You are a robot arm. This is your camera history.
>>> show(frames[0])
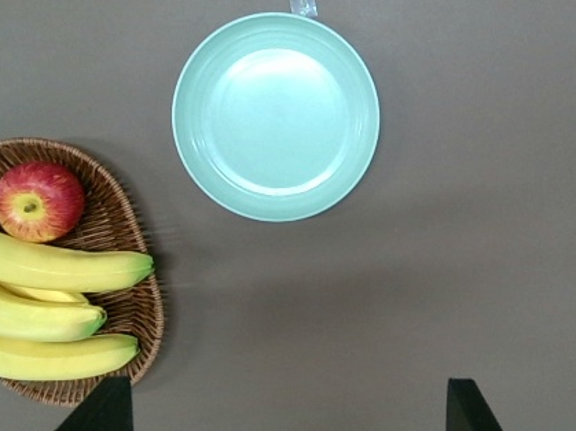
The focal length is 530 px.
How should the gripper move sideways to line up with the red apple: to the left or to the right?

left

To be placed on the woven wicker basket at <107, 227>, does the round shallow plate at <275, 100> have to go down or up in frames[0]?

down

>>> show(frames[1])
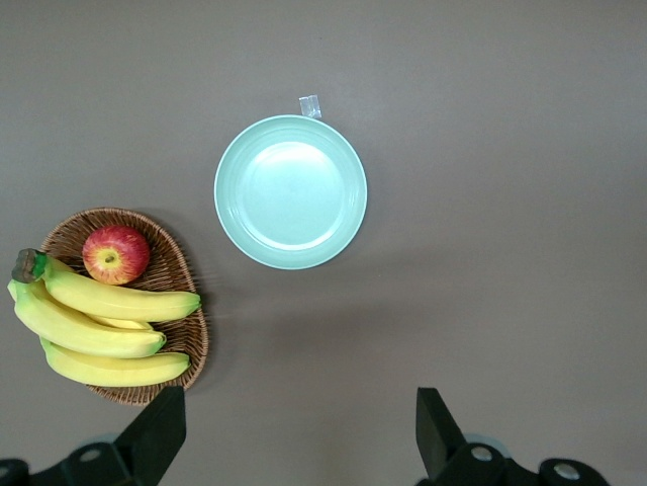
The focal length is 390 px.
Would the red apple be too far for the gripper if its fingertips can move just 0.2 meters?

yes

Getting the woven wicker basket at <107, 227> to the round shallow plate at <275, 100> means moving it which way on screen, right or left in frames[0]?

right

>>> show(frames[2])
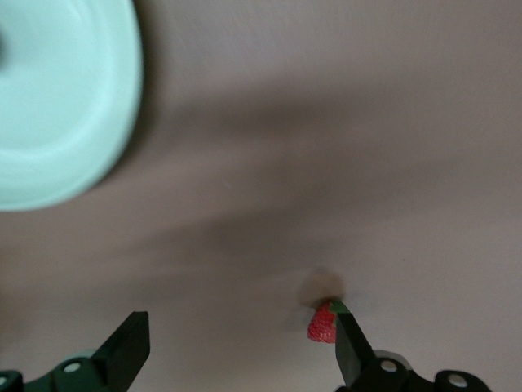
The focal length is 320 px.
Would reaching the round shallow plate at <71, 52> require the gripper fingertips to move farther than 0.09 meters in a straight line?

yes

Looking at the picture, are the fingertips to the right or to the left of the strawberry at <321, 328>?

left

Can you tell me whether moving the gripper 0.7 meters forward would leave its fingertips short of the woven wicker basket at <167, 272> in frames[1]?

no

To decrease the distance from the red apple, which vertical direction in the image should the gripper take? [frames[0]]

up

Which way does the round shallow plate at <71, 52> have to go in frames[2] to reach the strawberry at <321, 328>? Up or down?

down

